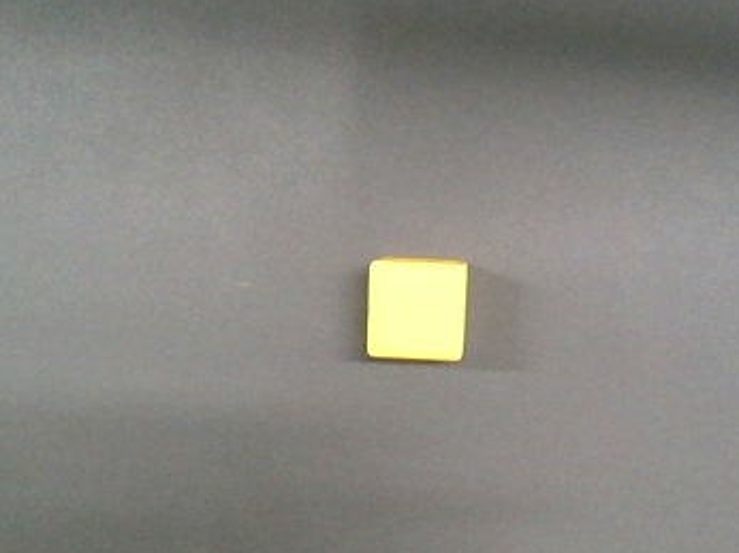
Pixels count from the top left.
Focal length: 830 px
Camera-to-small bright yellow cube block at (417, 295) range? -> 43.4cm
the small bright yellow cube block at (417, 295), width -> 5.0cm
